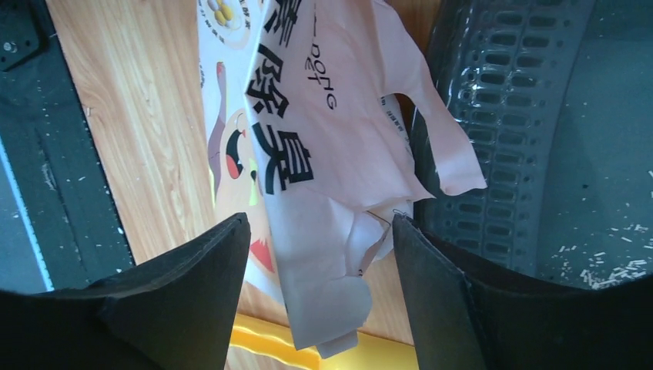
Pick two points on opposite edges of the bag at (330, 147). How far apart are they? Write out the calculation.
Physical span: about 14.8 cm
Edges: (214, 200), (439, 99)
Span in the image = sqrt((439 - 214)^2 + (200 - 99)^2) = 247 px
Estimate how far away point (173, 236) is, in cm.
32.7
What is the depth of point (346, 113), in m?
0.141
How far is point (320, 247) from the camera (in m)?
0.112
